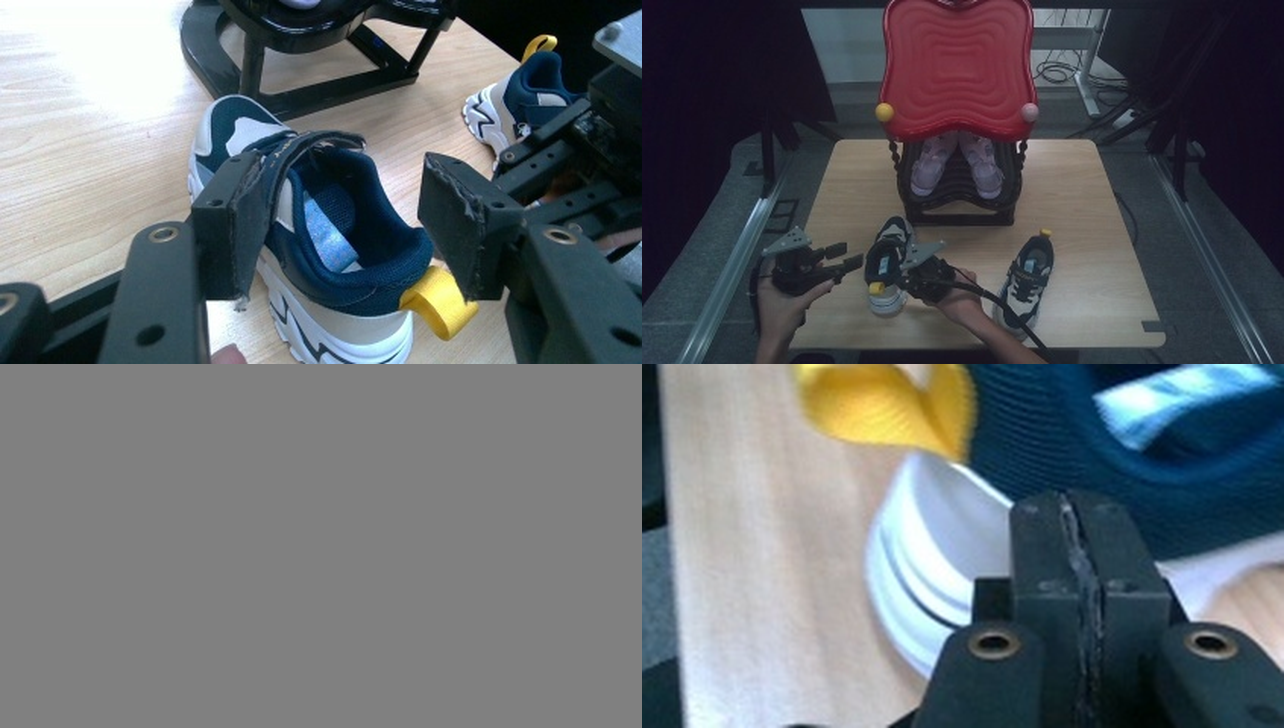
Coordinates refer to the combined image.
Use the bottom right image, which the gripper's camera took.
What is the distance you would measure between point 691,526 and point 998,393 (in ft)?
0.49

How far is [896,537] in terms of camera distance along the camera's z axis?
0.492 ft

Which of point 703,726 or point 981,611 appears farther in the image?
point 703,726

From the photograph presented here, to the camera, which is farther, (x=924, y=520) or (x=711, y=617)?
(x=711, y=617)

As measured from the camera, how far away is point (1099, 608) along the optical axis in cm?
7.4

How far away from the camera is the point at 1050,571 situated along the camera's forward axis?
0.256 ft

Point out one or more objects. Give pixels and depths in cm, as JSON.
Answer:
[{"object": "sole", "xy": [950, 580], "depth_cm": 13.6}]

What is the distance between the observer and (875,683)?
7.02 inches

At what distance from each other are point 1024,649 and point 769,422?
18.9 cm

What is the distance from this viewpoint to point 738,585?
0.656 feet

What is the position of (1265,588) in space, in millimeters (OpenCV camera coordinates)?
(87, 12, 173)

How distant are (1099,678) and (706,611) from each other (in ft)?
0.51

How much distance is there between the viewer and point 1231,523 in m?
0.13

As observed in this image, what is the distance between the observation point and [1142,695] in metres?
0.08

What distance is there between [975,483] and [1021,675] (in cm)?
5.5

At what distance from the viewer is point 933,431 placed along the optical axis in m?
0.10

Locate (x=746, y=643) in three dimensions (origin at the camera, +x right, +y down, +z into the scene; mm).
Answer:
(-63, 28, 190)

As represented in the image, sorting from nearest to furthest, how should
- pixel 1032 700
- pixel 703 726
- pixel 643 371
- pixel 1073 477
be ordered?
pixel 1032 700
pixel 1073 477
pixel 703 726
pixel 643 371
